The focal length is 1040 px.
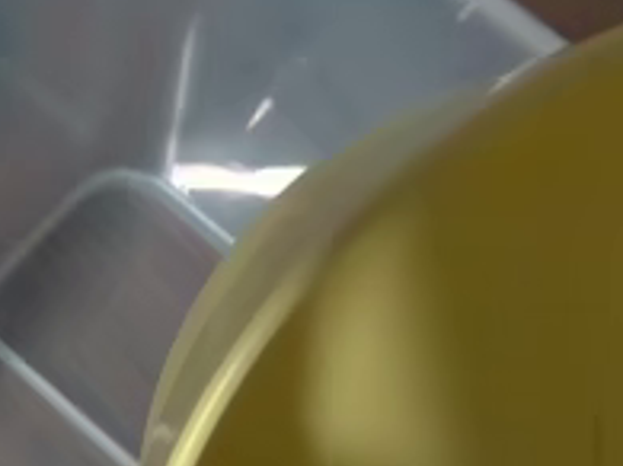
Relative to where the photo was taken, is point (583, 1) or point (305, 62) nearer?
point (305, 62)

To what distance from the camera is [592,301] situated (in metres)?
0.13

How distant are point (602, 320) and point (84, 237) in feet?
0.63

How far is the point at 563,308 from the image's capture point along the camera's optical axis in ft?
0.43

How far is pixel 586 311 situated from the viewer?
131 mm

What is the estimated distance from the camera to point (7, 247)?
0.29 metres

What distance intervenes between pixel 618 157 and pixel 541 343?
0.02 metres

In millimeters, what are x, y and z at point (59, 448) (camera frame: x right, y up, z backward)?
(-68, -58, -274)

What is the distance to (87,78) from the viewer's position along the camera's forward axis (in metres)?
0.25

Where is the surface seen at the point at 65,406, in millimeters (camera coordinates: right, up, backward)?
(-68, -48, -278)

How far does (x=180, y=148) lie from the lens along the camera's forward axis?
30.3cm

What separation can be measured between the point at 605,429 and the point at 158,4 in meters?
0.14

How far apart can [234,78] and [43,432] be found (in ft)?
0.35

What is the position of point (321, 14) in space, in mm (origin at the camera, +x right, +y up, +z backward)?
(1, 45, -217)

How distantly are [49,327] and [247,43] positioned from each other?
0.332 feet

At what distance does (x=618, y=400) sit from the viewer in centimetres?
13.6

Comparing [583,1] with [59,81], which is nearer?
[59,81]

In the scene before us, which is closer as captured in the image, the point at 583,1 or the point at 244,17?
the point at 244,17

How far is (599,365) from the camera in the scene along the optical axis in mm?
134

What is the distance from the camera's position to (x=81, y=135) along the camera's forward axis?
282mm

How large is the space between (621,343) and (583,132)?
28mm
